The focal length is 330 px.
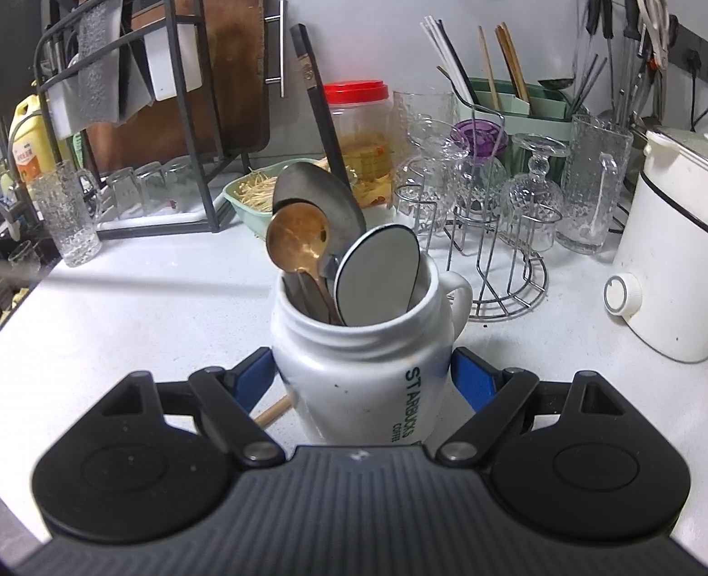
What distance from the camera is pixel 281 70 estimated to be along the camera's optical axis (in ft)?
1.260

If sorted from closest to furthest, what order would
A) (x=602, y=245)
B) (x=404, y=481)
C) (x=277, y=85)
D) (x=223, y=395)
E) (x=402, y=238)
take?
1. (x=404, y=481)
2. (x=223, y=395)
3. (x=402, y=238)
4. (x=602, y=245)
5. (x=277, y=85)

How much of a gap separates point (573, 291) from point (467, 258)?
0.406 ft

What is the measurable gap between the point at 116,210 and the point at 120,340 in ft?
1.035

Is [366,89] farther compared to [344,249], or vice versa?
[366,89]

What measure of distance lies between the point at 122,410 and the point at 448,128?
1.326 feet

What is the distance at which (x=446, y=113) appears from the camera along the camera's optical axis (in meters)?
0.352

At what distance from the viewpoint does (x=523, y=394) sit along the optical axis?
74mm

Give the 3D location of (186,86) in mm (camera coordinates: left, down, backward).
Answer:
(215, -251, -331)

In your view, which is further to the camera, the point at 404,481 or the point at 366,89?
the point at 366,89

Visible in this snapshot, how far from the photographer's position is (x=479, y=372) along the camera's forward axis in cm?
10.1

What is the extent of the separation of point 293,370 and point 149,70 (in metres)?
0.432

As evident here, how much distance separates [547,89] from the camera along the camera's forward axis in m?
0.366

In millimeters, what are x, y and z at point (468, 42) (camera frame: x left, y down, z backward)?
(-163, -349, -366)

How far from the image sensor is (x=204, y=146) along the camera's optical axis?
1.421 ft

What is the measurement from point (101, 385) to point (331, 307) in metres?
0.269

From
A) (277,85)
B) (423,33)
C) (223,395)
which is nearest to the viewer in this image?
(223,395)

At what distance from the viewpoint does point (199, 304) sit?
0.321 meters

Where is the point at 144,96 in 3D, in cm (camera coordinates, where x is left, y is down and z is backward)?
(28.8, -25.4, -33.4)

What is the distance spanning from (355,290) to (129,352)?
27.5cm

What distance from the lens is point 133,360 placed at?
0.264m

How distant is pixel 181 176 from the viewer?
17.07 inches

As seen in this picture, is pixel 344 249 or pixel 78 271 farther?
pixel 78 271
